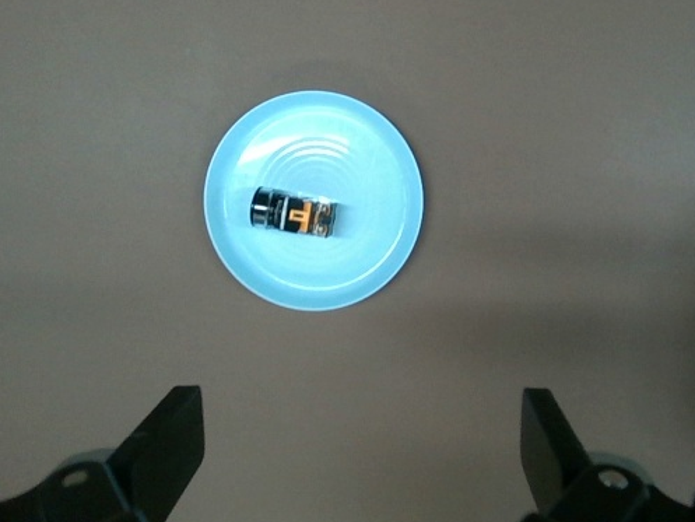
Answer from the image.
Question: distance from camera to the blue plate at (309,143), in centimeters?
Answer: 46.7 cm

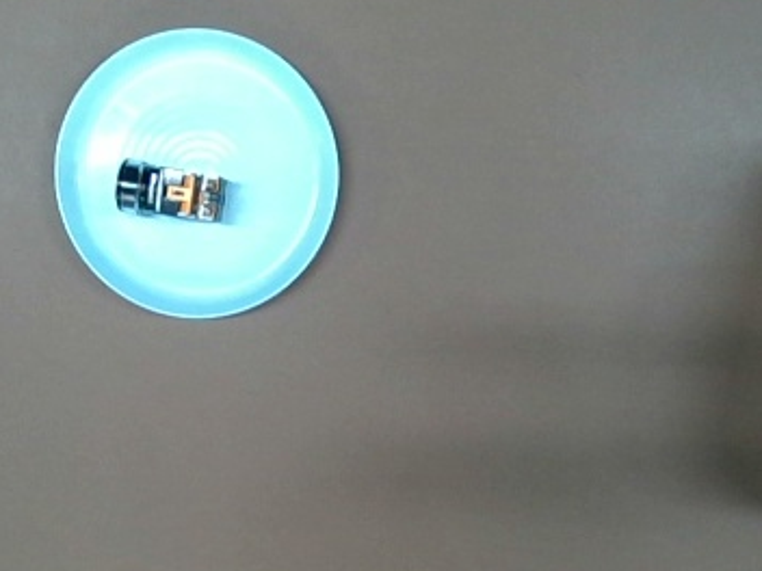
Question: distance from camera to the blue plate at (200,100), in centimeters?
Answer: 55.0 cm

